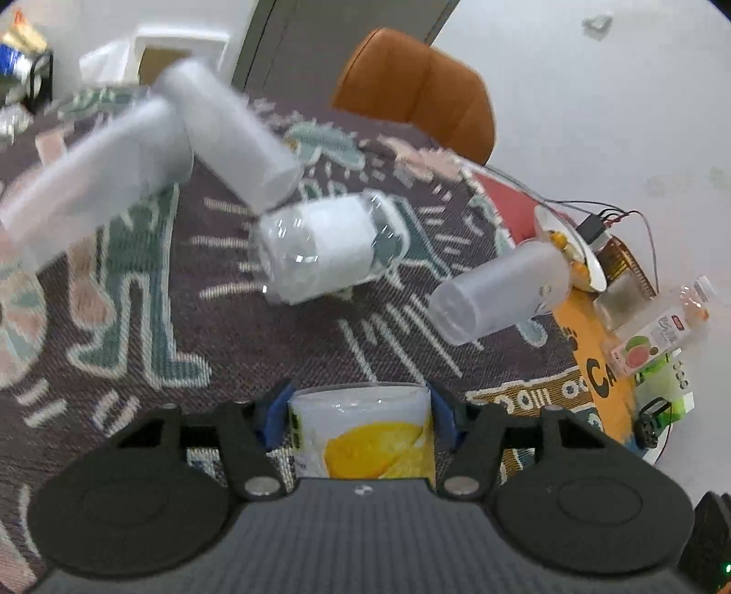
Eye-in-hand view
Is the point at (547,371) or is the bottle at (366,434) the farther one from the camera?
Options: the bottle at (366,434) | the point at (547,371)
the point at (547,371)
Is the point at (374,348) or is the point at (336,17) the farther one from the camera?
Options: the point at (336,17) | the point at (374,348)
the point at (336,17)
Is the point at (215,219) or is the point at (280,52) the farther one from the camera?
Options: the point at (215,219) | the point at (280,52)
the point at (280,52)
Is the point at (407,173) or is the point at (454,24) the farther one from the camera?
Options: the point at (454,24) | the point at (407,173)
the point at (454,24)
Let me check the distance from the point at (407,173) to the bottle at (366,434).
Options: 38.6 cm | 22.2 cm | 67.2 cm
38.6 cm
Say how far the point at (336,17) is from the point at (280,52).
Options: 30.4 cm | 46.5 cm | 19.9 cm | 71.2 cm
30.4 cm
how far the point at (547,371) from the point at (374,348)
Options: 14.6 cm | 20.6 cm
20.6 cm
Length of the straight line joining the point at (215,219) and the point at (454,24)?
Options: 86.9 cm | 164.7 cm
164.7 cm
